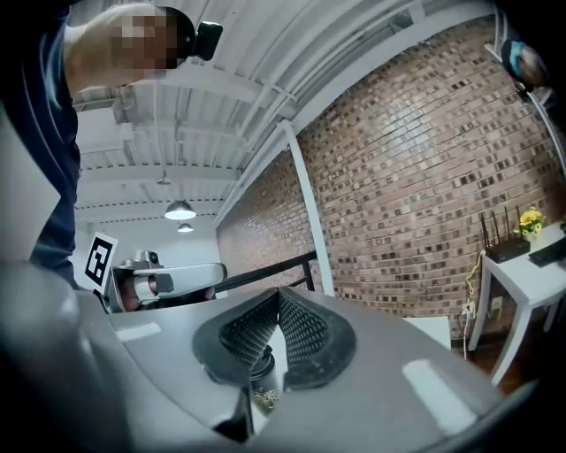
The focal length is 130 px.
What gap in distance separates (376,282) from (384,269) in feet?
0.46

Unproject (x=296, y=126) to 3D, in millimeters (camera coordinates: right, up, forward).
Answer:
(178, 1166, 1385)

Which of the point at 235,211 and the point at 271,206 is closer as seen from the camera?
the point at 271,206

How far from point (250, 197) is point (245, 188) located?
274 millimetres

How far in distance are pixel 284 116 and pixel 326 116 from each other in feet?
1.95

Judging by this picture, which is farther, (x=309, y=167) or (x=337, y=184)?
(x=309, y=167)

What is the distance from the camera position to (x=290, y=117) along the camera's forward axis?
1437mm

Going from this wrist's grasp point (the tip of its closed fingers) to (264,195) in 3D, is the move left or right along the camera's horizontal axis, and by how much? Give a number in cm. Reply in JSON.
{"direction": "left", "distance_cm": 26.8}

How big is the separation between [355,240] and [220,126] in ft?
7.04

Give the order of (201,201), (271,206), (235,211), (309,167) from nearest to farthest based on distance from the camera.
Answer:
(309,167), (271,206), (235,211), (201,201)

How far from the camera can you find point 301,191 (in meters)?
1.50

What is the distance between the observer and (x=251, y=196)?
249.9 centimetres

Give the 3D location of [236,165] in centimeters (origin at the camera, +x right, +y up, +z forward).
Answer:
(-97.4, 127.9, 265.6)

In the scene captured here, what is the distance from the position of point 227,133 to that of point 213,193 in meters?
2.46

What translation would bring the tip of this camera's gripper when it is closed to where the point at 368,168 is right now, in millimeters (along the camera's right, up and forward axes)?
(686, 492, 790)

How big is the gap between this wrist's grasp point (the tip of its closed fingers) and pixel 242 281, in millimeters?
922

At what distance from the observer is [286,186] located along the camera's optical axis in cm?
169.7

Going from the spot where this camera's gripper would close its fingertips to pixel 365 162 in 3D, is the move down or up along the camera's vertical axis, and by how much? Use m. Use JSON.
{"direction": "up", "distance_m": 0.546}

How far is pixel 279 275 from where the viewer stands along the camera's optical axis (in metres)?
2.00

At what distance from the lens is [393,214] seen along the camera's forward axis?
0.79 meters

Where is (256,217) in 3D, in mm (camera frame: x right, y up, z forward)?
(-454, 131, 2397)

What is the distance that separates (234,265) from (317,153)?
11.991ft

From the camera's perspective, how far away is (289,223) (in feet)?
5.63

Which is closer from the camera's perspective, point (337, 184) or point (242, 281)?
point (242, 281)

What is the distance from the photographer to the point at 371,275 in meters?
0.94

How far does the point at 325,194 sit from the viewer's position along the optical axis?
4.075 feet

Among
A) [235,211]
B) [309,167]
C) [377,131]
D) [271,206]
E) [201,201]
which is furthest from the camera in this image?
[201,201]
